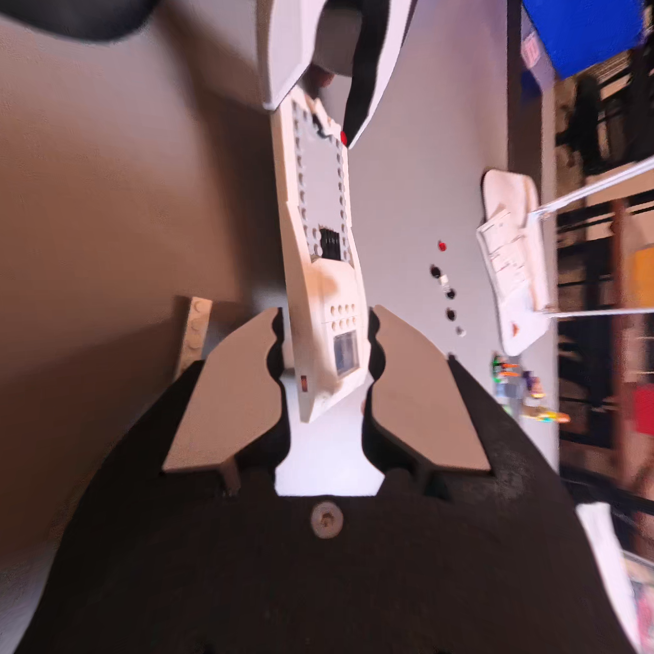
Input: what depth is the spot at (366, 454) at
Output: Measured from the camera, the spot at (366, 454) is 7.8 centimeters away.
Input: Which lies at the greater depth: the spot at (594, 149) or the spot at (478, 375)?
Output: Looking at the spot at (594, 149) and the spot at (478, 375), the one further back is the spot at (594, 149).
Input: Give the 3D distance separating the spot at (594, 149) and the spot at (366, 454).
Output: The estimated distance from the spot at (366, 454) to the spot at (594, 149) is 266.3 centimeters.
